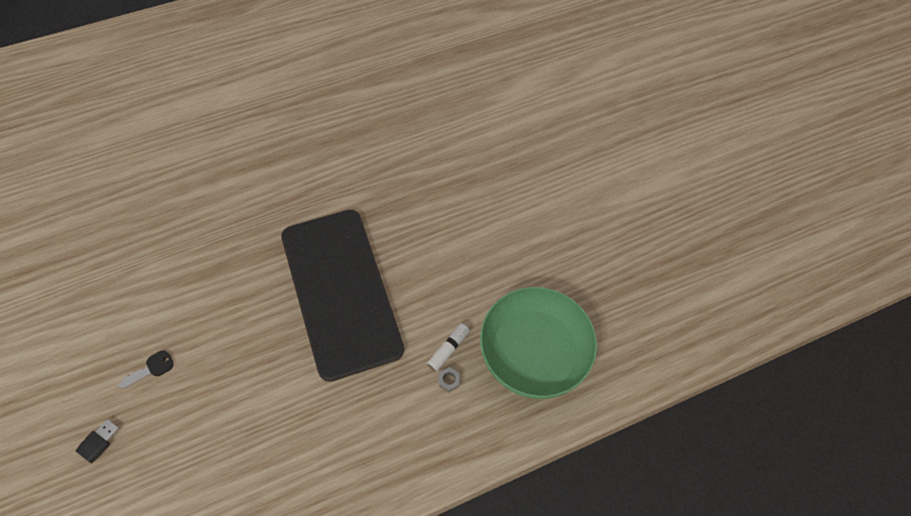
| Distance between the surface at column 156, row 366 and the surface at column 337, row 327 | 14.5 centimetres |
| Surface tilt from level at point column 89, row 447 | 1 deg |
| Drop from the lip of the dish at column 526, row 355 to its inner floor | 2.2 centimetres |
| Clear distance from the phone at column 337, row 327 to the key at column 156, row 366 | 10.7 centimetres |
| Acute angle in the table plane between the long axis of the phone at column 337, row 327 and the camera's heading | 23 deg |
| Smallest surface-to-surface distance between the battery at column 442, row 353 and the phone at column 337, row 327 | 2.1 centimetres |
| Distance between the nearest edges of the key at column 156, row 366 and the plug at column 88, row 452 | 2.6 centimetres |
